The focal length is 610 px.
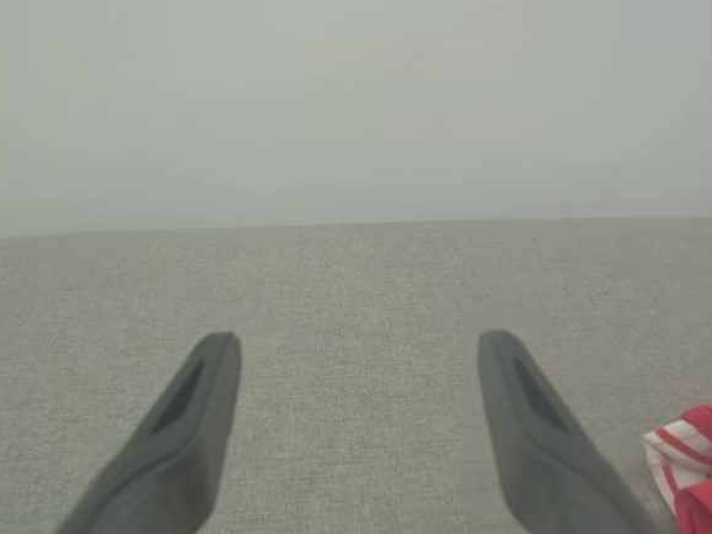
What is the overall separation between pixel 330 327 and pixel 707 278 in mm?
256

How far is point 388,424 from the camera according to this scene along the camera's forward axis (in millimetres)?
274

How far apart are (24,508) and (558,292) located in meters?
0.302

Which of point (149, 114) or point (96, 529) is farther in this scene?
point (149, 114)

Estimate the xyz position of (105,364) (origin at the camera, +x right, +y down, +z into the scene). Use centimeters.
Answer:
(-12.8, 5.0, 31.6)

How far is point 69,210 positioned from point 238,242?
11.37 inches

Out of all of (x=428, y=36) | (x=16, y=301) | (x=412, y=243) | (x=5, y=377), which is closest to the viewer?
(x=5, y=377)

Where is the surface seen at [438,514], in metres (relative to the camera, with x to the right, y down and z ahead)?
(0.033, 0.097, 0.232)

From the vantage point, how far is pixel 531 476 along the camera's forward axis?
78mm

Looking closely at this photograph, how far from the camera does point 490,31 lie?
0.584 metres

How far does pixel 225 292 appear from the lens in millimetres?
380

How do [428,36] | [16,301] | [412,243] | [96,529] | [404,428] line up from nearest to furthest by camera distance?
[96,529] < [404,428] < [16,301] < [412,243] < [428,36]

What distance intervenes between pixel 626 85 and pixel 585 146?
0.229 ft

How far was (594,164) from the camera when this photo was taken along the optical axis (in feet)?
2.152

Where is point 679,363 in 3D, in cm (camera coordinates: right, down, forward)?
(17.2, 5.0, 31.1)

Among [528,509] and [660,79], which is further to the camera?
[660,79]

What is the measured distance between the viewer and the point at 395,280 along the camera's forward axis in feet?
1.286

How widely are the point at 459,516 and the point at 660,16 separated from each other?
55.4cm

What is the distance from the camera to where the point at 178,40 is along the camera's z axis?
0.572m

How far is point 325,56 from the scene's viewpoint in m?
0.585

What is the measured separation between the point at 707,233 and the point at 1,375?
1.589ft

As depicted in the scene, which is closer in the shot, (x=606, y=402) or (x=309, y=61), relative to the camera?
(x=606, y=402)

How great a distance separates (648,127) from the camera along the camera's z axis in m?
0.639
